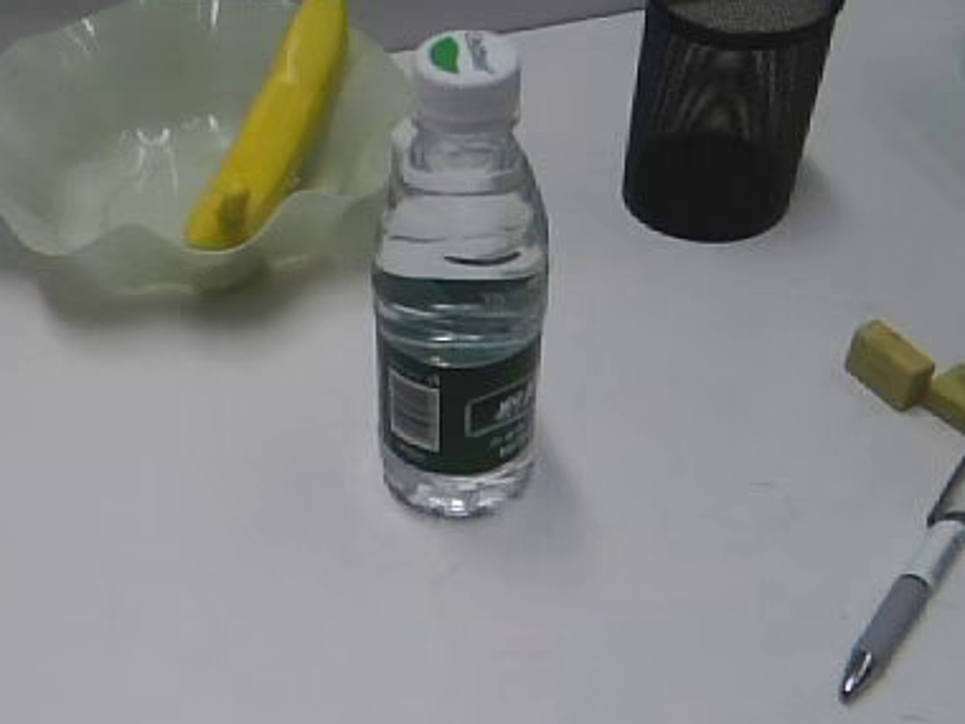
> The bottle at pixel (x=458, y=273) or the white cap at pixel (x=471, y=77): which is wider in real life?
bottle
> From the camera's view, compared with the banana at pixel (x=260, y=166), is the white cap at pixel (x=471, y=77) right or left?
right
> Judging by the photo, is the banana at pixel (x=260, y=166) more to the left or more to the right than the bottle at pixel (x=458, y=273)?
left
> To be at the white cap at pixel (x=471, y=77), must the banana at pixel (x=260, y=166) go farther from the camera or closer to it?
closer
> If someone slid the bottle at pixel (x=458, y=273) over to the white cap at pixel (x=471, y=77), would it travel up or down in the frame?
up
